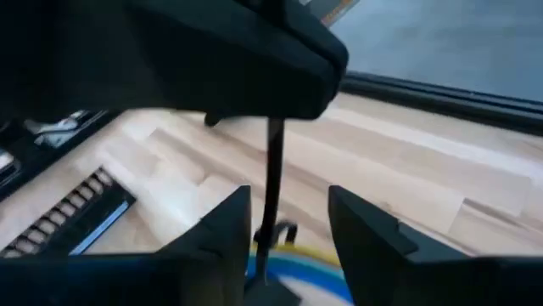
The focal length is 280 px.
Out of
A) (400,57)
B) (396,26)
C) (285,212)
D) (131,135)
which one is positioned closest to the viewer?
(285,212)

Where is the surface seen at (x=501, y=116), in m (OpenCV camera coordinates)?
(0.233, -0.037, 0.277)

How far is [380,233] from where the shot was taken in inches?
2.73

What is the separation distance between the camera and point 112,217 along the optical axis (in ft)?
1.155

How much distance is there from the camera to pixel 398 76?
5.232 ft

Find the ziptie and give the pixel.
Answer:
(273, 170)

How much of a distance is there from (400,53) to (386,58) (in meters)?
0.092

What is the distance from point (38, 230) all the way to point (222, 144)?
24.4 cm

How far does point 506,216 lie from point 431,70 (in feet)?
5.152

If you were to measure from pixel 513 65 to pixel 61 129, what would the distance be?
186.9 cm

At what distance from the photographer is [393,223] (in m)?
0.073

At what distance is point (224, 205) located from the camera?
0.275 feet

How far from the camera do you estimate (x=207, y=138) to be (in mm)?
419

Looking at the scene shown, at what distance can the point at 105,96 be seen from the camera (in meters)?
0.064

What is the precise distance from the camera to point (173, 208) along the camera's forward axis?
342 mm

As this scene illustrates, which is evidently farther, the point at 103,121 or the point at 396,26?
the point at 396,26

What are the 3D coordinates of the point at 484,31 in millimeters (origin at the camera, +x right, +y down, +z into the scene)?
(1258, -717, 1611)

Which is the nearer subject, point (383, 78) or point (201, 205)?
point (201, 205)
